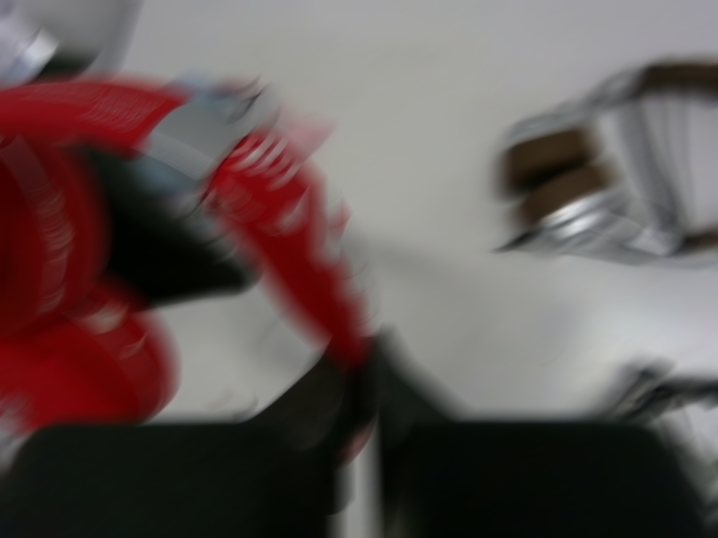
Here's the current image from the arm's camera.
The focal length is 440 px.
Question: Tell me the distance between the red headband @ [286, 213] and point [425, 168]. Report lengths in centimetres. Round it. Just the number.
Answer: 37

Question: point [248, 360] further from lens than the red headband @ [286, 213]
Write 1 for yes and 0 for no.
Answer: 1

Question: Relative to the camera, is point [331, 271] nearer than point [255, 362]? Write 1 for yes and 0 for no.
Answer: 1

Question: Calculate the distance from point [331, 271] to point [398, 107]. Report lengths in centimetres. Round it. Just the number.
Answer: 40

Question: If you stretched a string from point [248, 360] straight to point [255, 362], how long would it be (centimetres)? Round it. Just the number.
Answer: 1

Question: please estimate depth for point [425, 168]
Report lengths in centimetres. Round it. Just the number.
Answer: 44

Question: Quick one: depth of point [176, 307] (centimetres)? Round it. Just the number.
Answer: 54

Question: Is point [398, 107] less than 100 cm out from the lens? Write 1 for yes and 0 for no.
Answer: 1

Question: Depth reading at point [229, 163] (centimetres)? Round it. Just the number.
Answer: 9

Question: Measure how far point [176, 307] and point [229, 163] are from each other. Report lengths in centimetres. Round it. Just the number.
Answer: 51

